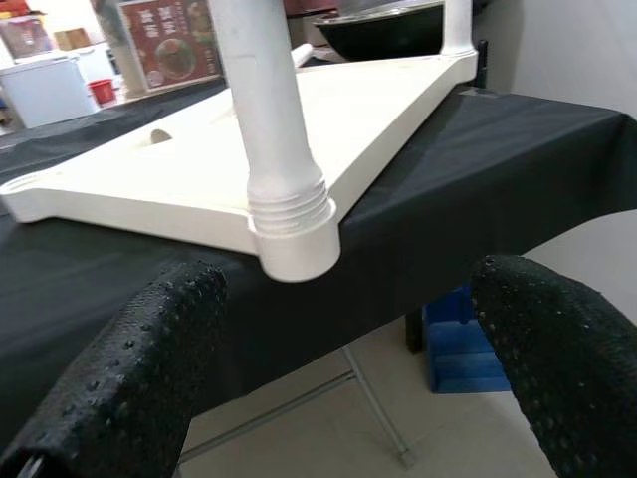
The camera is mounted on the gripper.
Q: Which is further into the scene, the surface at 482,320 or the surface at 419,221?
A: The surface at 419,221.
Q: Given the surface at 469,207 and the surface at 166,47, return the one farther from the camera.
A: The surface at 166,47.
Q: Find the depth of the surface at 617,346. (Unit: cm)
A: 6.2 centimeters.
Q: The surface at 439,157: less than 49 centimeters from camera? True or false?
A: True.
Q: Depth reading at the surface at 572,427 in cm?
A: 6.4 centimeters.
